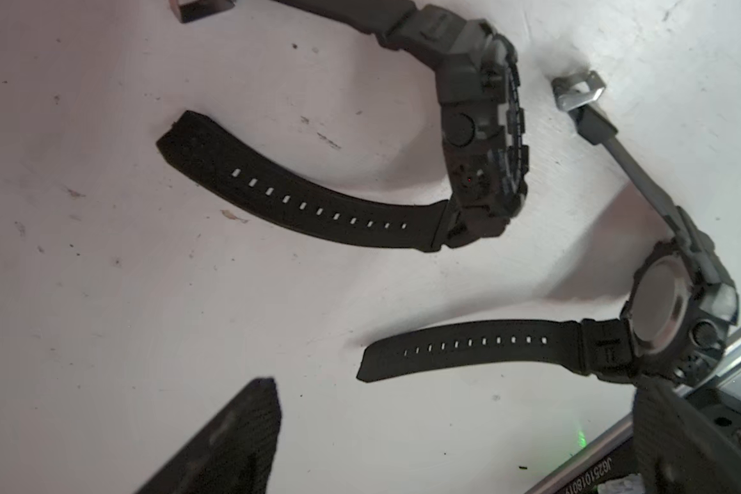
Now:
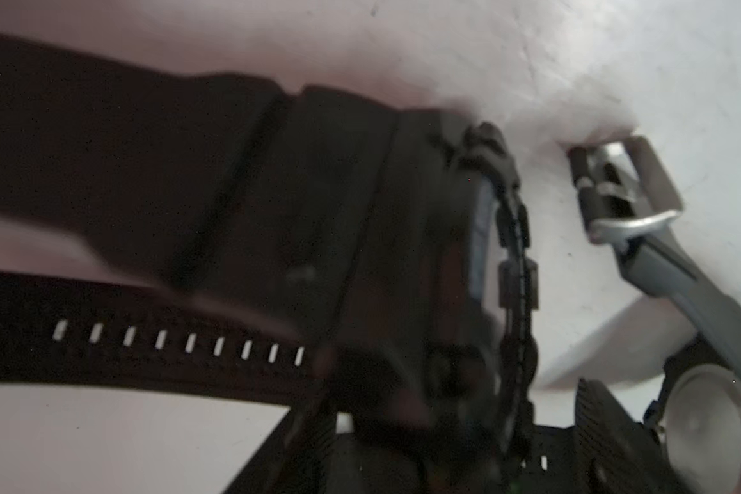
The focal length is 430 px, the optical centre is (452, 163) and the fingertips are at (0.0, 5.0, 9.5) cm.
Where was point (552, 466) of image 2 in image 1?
[550, 342]
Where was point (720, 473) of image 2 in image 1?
[658, 326]
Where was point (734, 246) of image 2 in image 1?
[667, 162]
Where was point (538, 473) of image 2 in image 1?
[540, 344]
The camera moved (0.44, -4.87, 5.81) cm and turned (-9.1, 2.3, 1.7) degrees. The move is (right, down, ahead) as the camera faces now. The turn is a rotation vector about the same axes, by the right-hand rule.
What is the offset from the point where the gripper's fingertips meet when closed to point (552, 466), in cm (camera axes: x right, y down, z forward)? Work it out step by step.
In image 1: (550, 342)
Lens distortion: small
With the camera's turn undone = (550, 342) rotated by (9.1, -2.3, -1.7) degrees = (532, 263)
Parallax in y = 263 - 466 = -203 px
Pixels from centre = 263 - 163 = 100 px
Depth = (focal length * move down - pixels from centre * move ahead) / parallax = (430 * (-4.87) - 100 * 5.81) / (-203) = (-2094.1 - 581) / (-203) = -2675.1 / (-203) = 13.2 cm
Right of the camera: about 3.1 cm
Down from the camera: about 8.7 cm
From the fingertips = (right, down, depth) - fingertips = (3.1, 8.7, 13.2) - (0.0, 5.0, 9.5) = (3.1, 3.7, 3.7) cm
Between the fingers? no
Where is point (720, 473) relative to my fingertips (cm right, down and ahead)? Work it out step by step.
In image 1: (658, 326)
Lens distortion: small
With the camera's turn undone = (658, 326) rotated by (9.1, -2.3, -1.7) degrees = (632, 244)
Parallax in y = 244 - 473 = -229 px
Pixels from centre = 244 - 163 = 81 px
Depth = (focal length * move down - pixels from centre * move ahead) / parallax = (430 * (-4.87) - 81 * 5.81) / (-229) = (-2094.1 - 470.61) / (-229) = -2564.71 / (-229) = 11.2 cm
Right of the camera: about 7.0 cm
Down from the camera: about 7.6 cm
From the fingertips = (right, down, depth) - fingertips = (7.0, 7.6, 11.2) - (0.0, 5.0, 9.5) = (7.0, 2.6, 1.7) cm
Between the fingers? no
